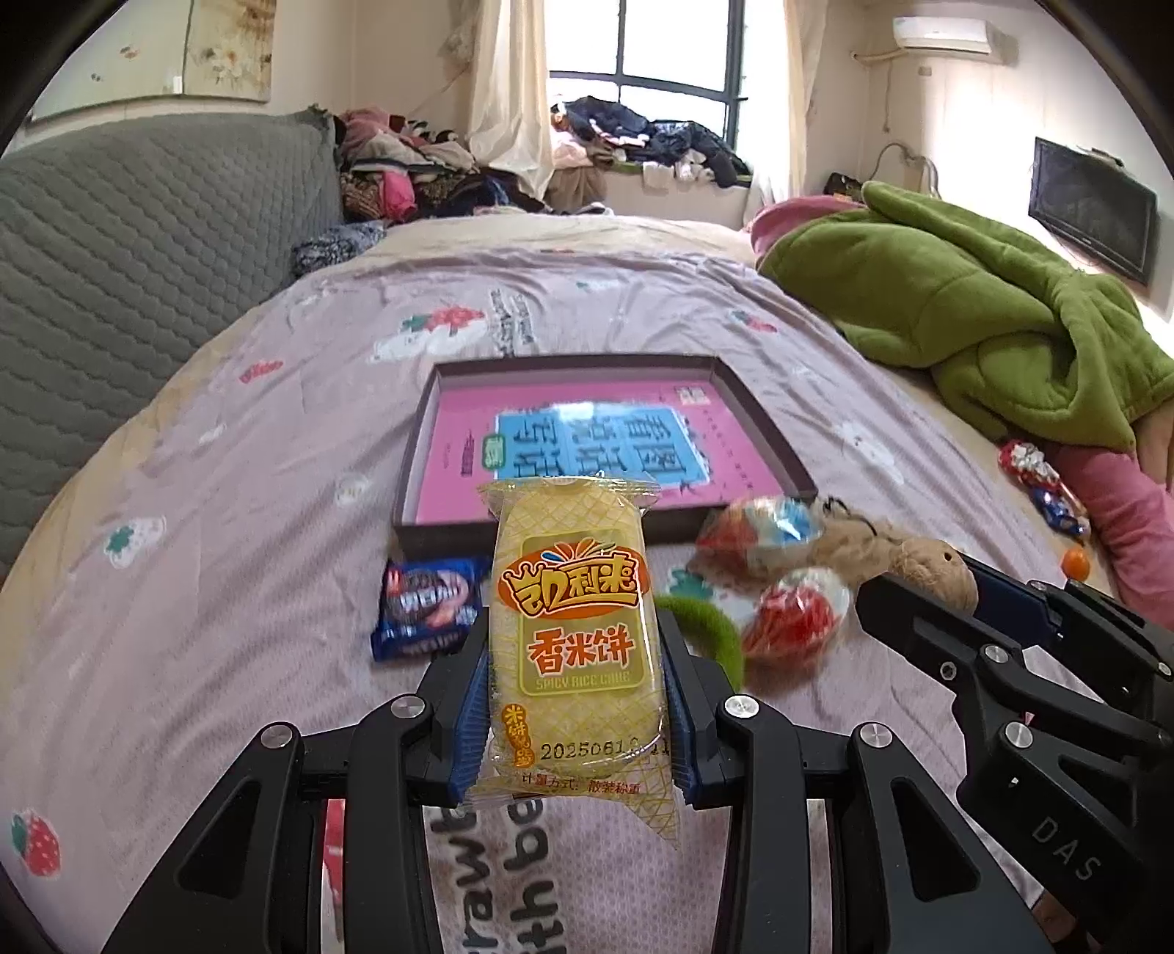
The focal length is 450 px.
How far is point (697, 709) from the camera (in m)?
0.078
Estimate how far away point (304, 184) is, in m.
0.941
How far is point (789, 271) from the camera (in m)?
0.712
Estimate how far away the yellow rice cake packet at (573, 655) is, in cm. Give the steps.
True size ≈ 3.7 cm
Endpoints: (490, 653), (658, 659)
Size in the image = sqrt((658 - 490)^2 + (659 - 653)^2) = 168 px
Distance from the camera = focal length * true size / size in the image = 450 * 3.7 / 168 = 9.9 cm
